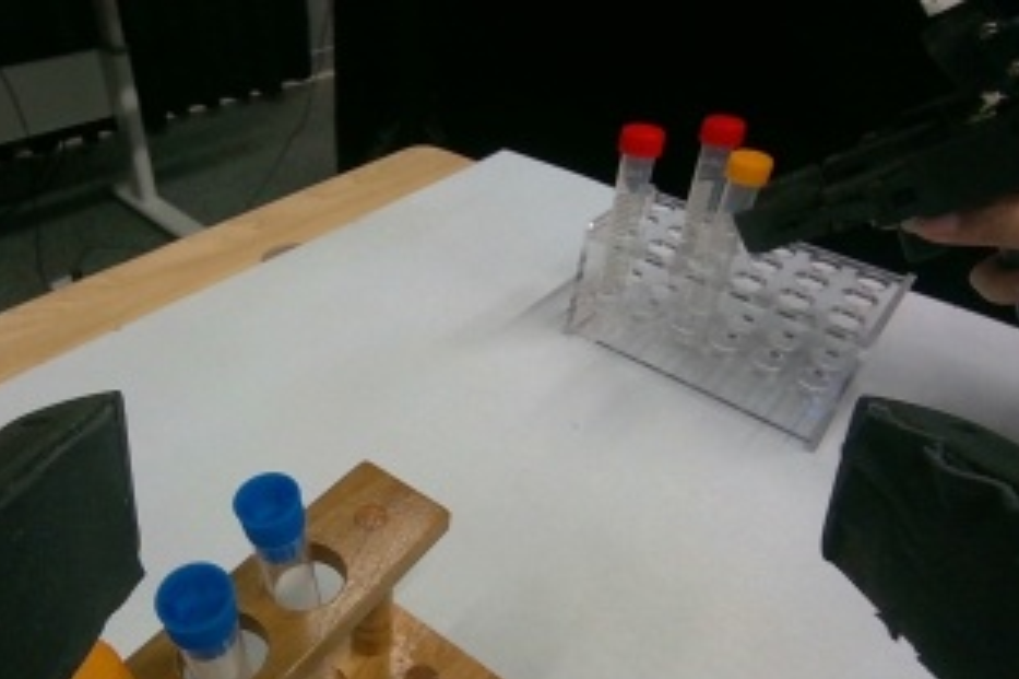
With the red cap at (640, 136) as reference, camera depth of the blue cap at (198, 611): closer.
direction to move the red cap at (640, 136) to reach the blue cap at (198, 611), left or right: left
Considering only the image's vertical axis, the way the blue cap at (198, 611) lies from the red cap at (640, 136) is down.
